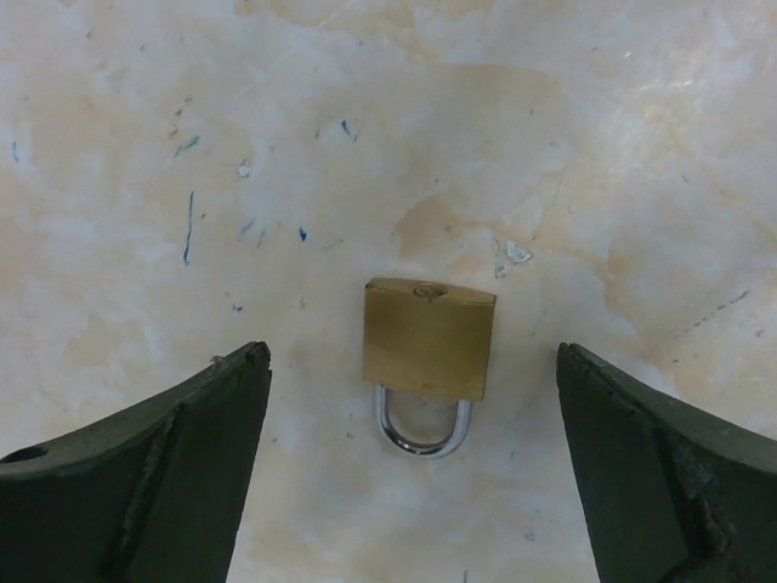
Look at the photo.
**Question:** sideways move needed to align with the padlock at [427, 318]? In m, please. Digits only. Count right as positive.
**Answer:** +0.004

**Question:** remaining gripper advance to the padlock? In m, please. Digits only.
**Answer:** 0.008

